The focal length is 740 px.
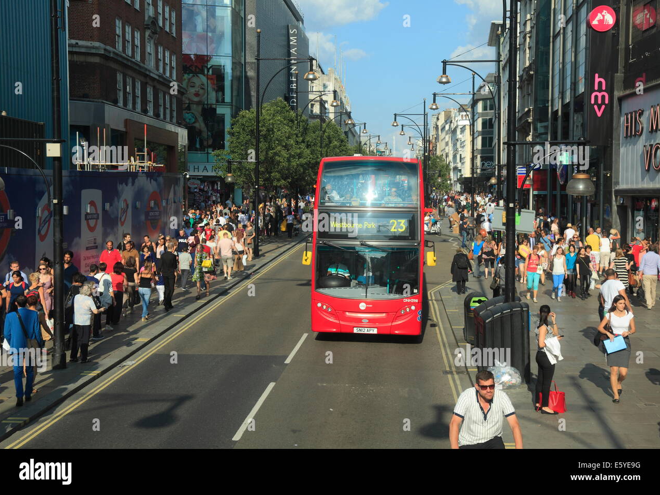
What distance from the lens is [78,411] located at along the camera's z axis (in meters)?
11.7

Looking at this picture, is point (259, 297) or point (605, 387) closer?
point (605, 387)

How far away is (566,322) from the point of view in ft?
64.5

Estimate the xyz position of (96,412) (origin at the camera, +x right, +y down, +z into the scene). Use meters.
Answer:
(-3.67, 2.59, 11.59)

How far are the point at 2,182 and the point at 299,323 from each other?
27.1 feet

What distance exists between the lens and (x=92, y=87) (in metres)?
38.6

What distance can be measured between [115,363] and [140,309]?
6580mm

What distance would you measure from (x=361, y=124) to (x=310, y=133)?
44.2 feet

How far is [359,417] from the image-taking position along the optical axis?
11.3 m

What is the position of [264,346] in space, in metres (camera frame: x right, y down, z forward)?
(-1.47, 2.24, 16.67)

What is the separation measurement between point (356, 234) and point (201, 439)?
760 centimetres

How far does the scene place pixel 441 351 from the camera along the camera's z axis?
53.9 ft

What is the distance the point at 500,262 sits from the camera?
72.3 ft

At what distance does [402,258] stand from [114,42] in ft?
96.9

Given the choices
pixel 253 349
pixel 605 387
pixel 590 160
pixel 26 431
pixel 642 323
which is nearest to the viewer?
pixel 26 431

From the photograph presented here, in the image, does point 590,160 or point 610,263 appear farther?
point 590,160

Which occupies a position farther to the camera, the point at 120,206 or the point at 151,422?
the point at 120,206

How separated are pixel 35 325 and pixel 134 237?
51.7 feet

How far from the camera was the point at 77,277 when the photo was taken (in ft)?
49.3

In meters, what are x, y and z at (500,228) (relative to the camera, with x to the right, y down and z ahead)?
(3.89, -0.44, 16.81)

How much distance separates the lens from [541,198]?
54505 millimetres

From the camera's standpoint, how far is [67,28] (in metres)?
35.4

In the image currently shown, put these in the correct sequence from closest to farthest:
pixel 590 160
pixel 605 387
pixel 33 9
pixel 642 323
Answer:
pixel 605 387, pixel 642 323, pixel 33 9, pixel 590 160
